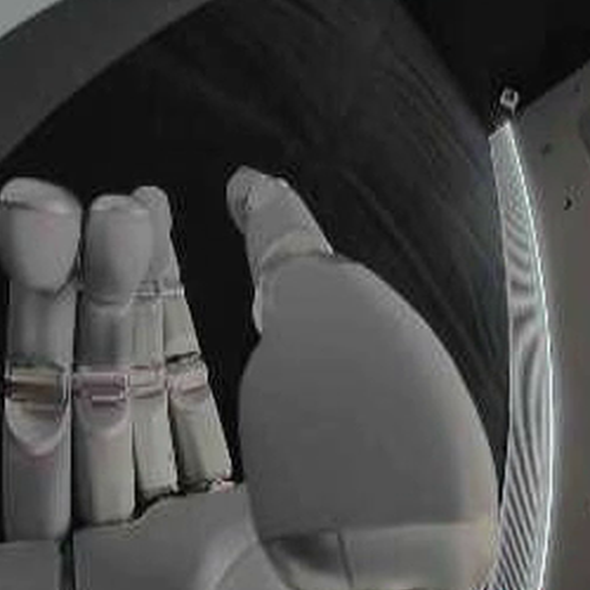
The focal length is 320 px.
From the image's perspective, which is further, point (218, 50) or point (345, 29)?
point (345, 29)

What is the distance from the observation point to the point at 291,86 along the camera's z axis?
0.961 meters

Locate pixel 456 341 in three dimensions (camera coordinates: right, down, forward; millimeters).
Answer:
(673, 147, 1243)

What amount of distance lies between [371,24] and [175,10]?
160.3cm

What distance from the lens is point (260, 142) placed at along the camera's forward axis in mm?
818

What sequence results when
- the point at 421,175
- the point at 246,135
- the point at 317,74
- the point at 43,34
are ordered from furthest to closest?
1. the point at 421,175
2. the point at 317,74
3. the point at 246,135
4. the point at 43,34

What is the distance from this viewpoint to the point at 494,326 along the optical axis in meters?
1.586

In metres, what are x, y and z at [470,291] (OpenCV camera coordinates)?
(0.865, -0.016, 1.459)

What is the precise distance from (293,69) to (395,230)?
0.569 metres

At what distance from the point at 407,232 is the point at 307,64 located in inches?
24.03

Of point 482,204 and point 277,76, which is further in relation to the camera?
point 482,204

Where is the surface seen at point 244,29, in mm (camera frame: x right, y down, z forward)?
(-137, -695, 893)

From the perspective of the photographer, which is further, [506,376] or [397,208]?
[506,376]

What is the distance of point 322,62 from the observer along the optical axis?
1.109m

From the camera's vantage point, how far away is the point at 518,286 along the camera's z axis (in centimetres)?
189.9

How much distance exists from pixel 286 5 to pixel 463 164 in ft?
4.554

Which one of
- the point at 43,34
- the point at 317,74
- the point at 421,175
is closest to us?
the point at 43,34

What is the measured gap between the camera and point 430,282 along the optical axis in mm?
1207

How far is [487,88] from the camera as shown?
2420 millimetres

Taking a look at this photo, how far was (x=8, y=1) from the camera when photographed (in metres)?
0.106

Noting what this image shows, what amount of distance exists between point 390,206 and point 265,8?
74.2cm

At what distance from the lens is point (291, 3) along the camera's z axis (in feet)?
3.602

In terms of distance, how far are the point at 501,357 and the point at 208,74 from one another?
1757 mm
